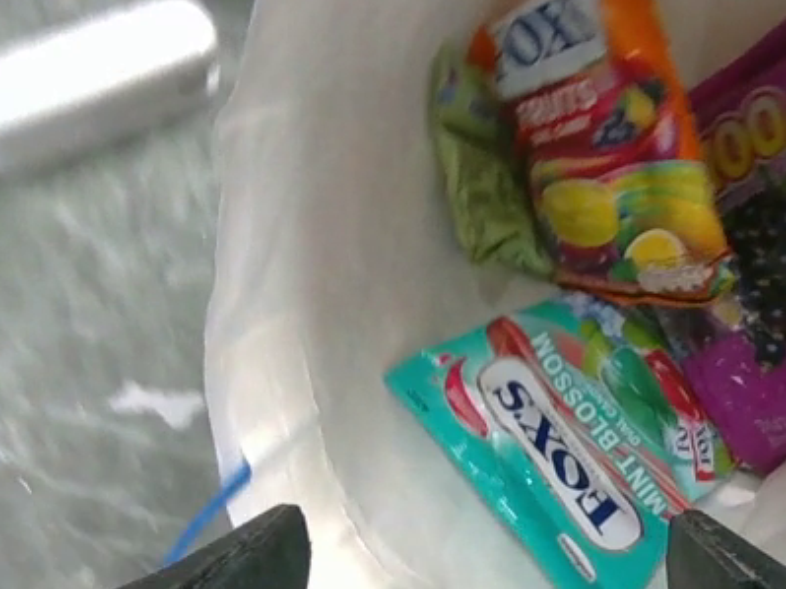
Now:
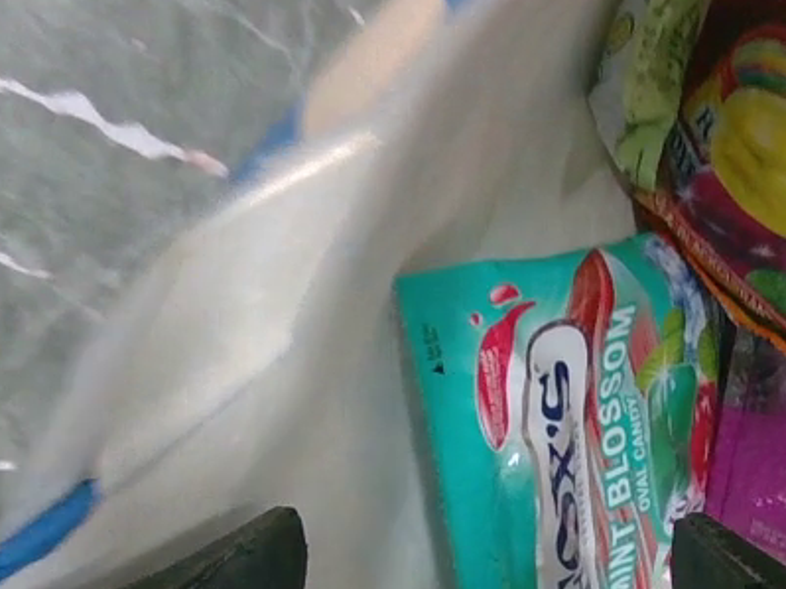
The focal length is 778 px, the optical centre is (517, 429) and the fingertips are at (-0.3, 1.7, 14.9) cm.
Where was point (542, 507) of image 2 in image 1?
[533, 459]
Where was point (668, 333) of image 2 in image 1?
[589, 336]
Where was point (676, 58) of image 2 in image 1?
[510, 200]
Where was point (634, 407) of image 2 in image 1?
[592, 387]
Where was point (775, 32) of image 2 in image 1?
[535, 158]
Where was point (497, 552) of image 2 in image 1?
[519, 494]
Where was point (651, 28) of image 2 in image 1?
[459, 199]
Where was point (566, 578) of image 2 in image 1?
[580, 495]
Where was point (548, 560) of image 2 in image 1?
[559, 488]
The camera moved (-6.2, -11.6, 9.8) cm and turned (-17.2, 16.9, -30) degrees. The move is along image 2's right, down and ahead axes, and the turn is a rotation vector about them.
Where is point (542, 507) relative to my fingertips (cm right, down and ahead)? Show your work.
In image 1: (533, 459)
Lens distortion: small
Without the rotation = (533, 459) rotated by (17.2, -16.9, 30) degrees = (349, 168)
Parallax in y = 168 − 507 = -339 px
Pixels from centre = 168 − 429 = -261 px
Depth = (focal length × move down − pixels from centre × move ahead) / parallax = (778 × (-11.6) − (-261) × 9.8) / (-339) = (-9024.8 − (-2557.8)) / (-339) = -6467 / (-339) = 19.1 cm
Right of the camera = (x − centre x) × depth / focal length = (542 − 517) × 19.1 / 778 = 0.6 cm
Down from the camera = (y − centre y) × depth / focal length = (507 − 429) × 19.1 / 778 = 1.9 cm
Offset = (right, down, depth) − fingertips = (0.6, 1.9, 19.1) − (-0.3, 1.7, 14.9) = (0.9, 0.2, 4.2) cm
Between the fingers? no
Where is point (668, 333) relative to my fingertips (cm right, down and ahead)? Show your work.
In image 1: (589, 336)
Lens distortion: small
Without the rotation = (589, 336) rotated by (17.2, -16.9, 30) degrees = (468, 83)
Parallax in y = 83 − 333 = -250 px
Pixels from centre = 83 − 429 = -346 px
Depth = (focal length × move down − pixels from centre × move ahead) / parallax = (778 × (-11.6) − (-346) × 9.8) / (-250) = (-9024.8 − (-3390.8)) / (-250) = -5634 / (-250) = 22.5 cm
Right of the camera = (x − centre x) × depth / focal length = (668 − 517) × 22.5 / 778 = 4.4 cm
Down from the camera = (y − centre y) × depth / focal length = (333 − 429) × 22.5 / 778 = -2.8 cm
Offset = (right, down, depth) − fingertips = (4.4, -2.8, 22.5) − (-0.3, 1.7, 14.9) = (4.7, -4.5, 7.6) cm
Between the fingers? no
